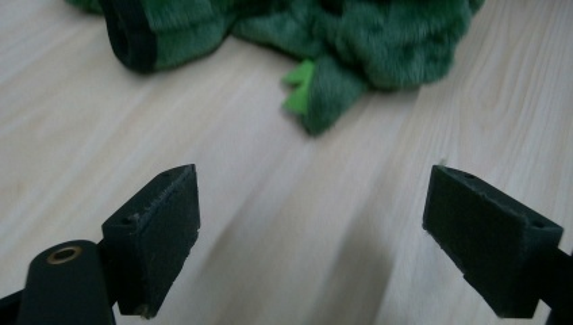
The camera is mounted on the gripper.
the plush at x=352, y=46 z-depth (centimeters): 13.5
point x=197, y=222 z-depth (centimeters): 8.9
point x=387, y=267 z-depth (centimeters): 11.5
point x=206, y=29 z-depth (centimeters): 15.0
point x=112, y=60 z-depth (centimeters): 15.8
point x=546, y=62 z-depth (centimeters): 16.9
